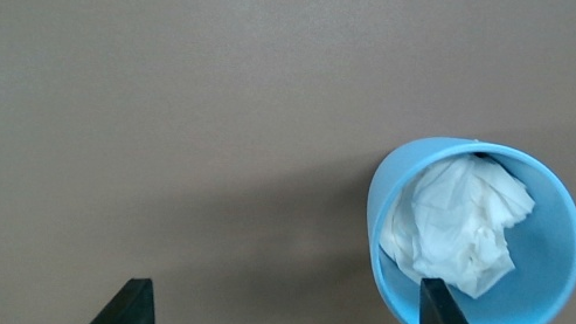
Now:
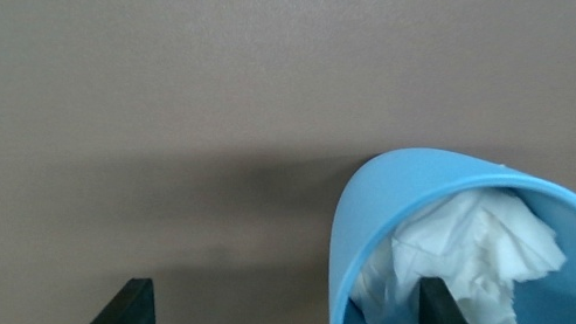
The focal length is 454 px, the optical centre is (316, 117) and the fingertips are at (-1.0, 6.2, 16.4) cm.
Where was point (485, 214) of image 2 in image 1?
[477, 180]
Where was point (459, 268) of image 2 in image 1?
[464, 220]
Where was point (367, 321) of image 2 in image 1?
[400, 268]
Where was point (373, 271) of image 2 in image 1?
[400, 230]
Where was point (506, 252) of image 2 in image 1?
[495, 204]
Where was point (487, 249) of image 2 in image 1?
[484, 207]
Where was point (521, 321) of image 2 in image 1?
[512, 255]
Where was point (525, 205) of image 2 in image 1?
[503, 168]
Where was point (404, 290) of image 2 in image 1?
[426, 239]
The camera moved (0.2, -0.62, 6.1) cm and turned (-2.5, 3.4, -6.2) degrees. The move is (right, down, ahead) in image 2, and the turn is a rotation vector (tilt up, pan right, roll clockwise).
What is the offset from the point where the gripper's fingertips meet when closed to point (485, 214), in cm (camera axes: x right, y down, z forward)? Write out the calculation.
Same point in image 1: (477, 180)
Lens distortion: small
With the camera's turn undone = (477, 180) rotated by (2.5, -3.4, 6.2) degrees = (440, 174)
Shift in x = 440 - 485 = -45 px
Pixels from centre = 440 - 316 = 124 px
Depth = (focal length × move right - pixels from centre × move ahead) / shift = (454 × 0.2 - 124 × 6.1) / (-45) = (90.8 - 756.4) / (-45) = -665.6 / (-45) = 14.8 cm
Right of the camera = (x - centre x) × depth / focal length = (485 - 316) × 14.8 / 454 = 5.5 cm
Down from the camera = (y - centre y) × depth / focal length = (214 - 117) × 14.8 / 454 = 3.2 cm
From the fingertips = (right, down, depth) - fingertips = (5.5, 3.2, 14.8) - (-1.0, 6.2, 16.4) = (6.5, -3.0, -1.6) cm
Between the fingers? no
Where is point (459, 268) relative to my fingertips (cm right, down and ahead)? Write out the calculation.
Same point in image 1: (464, 220)
Lens distortion: small
With the camera's turn undone = (464, 220) rotated by (2.5, -3.4, 6.2) degrees = (423, 211)
Shift in y = 211 - 268 = -57 px
Pixels from centre = 211 - 117 = 94 px
Depth = (focal length × move down - pixels from centre × move ahead) / shift = (454 × (-0.62) - 94 × 6.1) / (-57) = (-281.48 - 573.4) / (-57) = -854.88 / (-57) = 15.0 cm
Right of the camera = (x - centre x) × depth / focal length = (459 - 316) × 15.0 / 454 = 4.7 cm
Down from the camera = (y - centre y) × depth / focal length = (268 - 117) × 15.0 / 454 = 5.0 cm
From the fingertips = (right, down, depth) - fingertips = (4.7, 5.0, 15.0) - (-1.0, 6.2, 16.4) = (5.7, -1.2, -1.4) cm
Between the fingers? no
